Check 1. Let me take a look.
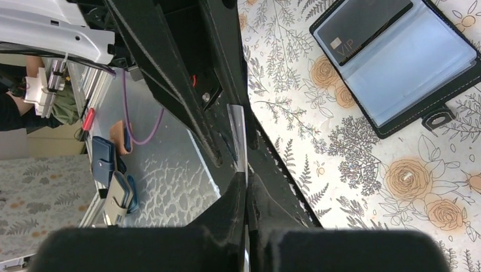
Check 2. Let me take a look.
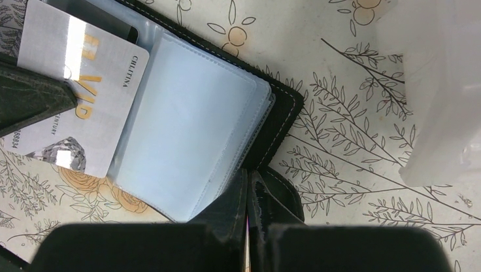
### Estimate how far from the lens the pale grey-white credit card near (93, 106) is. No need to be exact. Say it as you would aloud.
Six inches.

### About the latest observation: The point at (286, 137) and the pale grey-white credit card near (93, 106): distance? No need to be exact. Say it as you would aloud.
Four inches.

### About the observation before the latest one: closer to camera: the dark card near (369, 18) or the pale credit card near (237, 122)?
The pale credit card.

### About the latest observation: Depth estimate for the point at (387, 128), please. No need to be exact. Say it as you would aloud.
Five inches.

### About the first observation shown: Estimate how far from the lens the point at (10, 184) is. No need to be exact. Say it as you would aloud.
Seventy-five inches.

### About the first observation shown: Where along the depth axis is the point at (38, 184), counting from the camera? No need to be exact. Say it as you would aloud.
Seventy-eight inches.

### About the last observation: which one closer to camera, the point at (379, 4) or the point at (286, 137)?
The point at (379, 4).

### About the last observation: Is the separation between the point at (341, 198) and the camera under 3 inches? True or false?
False.

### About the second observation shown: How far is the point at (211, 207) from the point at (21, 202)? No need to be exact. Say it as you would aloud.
Eight inches.

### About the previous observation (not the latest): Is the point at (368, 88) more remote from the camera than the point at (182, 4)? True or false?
True.

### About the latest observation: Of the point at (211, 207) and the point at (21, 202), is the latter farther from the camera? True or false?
True.

